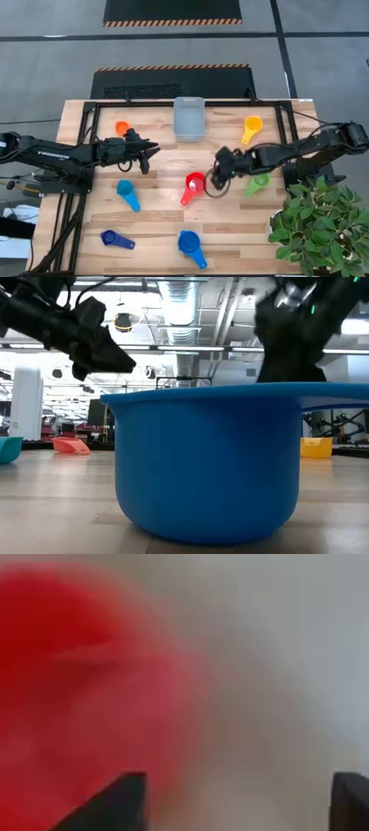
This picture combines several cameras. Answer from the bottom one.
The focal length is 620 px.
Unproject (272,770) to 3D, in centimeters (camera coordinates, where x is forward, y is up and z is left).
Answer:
(20.8, -2.6, -2.9)

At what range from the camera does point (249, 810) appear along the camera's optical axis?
20.6 cm

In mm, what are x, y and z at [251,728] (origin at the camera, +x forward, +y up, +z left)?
(214, -13, -23)

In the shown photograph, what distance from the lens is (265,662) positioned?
21.8 centimetres

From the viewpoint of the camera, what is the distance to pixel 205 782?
21.3cm

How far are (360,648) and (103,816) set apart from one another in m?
0.15

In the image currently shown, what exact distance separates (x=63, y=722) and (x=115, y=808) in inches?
5.40

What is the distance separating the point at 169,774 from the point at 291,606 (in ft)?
0.24

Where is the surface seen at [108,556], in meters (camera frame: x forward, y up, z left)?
(0.246, 0.054, 0.030)

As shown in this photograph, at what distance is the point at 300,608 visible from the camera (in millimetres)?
220

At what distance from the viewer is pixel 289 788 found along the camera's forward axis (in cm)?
20.5

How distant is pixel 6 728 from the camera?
0.21 m

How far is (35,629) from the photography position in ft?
0.68

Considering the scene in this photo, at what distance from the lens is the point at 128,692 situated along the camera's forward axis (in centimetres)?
22.5

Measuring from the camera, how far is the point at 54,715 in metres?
0.22
